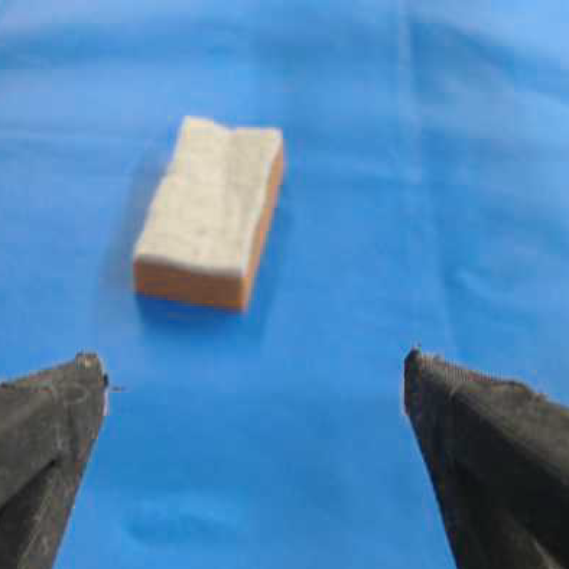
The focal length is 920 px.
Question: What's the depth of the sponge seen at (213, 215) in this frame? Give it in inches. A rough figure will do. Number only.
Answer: 18

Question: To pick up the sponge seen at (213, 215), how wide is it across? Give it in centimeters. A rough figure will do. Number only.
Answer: 6

